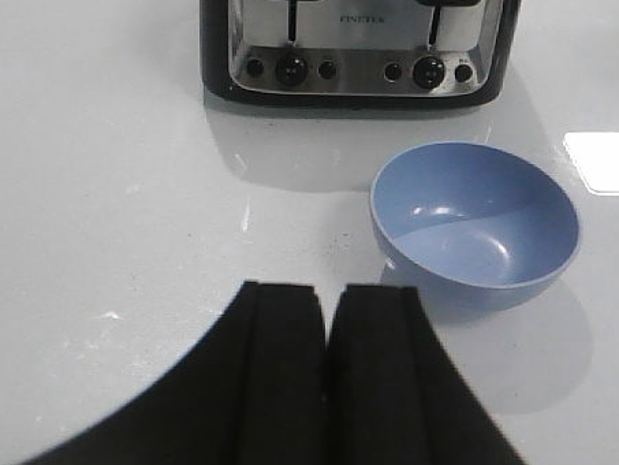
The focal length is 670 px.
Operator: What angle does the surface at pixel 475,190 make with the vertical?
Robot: 28°
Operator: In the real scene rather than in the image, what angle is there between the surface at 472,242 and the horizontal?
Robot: 8°
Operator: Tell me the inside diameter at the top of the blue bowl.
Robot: 130 millimeters
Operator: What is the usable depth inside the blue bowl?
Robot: 53 millimeters
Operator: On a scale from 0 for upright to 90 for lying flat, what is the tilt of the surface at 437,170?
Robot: 22°
